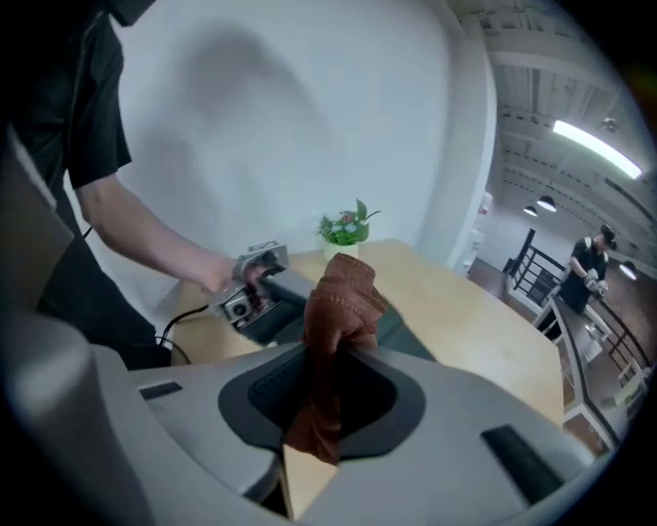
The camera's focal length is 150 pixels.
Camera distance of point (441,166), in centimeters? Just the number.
88.3
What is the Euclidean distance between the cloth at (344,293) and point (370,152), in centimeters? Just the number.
65.3
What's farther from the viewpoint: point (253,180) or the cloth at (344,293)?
point (253,180)
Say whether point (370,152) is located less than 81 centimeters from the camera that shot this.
Yes
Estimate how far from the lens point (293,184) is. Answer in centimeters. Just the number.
45.2
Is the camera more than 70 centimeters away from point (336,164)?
No
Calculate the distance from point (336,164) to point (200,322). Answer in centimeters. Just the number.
60.5
